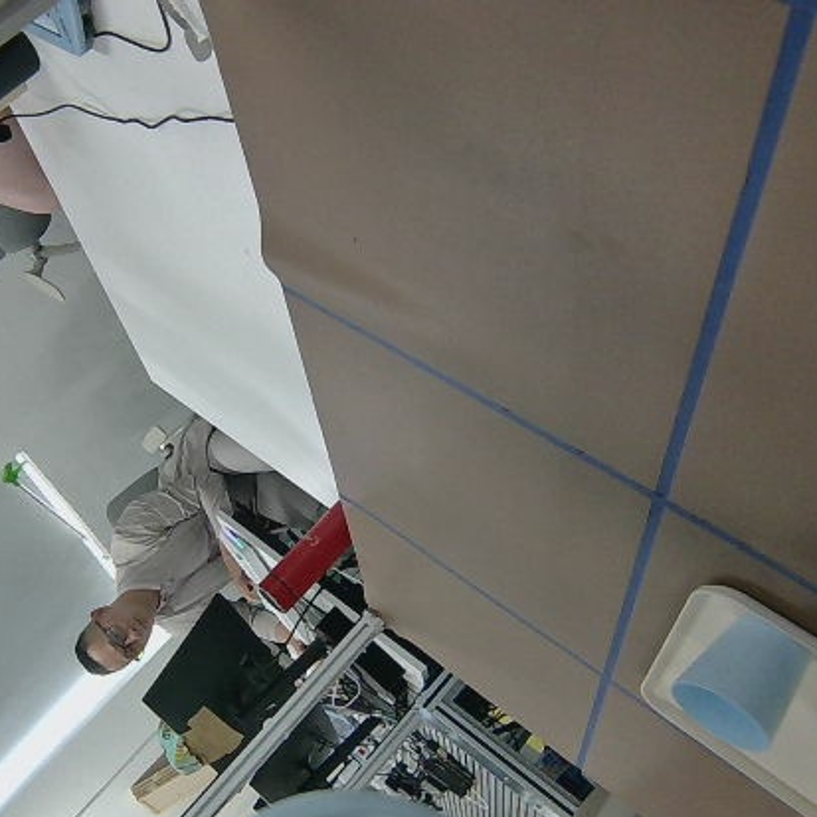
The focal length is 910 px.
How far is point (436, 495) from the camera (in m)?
0.996
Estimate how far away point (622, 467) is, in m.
0.697
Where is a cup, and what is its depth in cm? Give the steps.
Location: (734, 691)
Edges: (710, 732), (778, 630)
Apparent span = √((778 - 710)² + (732 - 630)²) = 123 px
Real span ≈ 9.8 cm
Distance from the camera = focal length × real span / apparent span = 910 × 9.8 / 123 = 72.5 cm
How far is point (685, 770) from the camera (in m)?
1.056
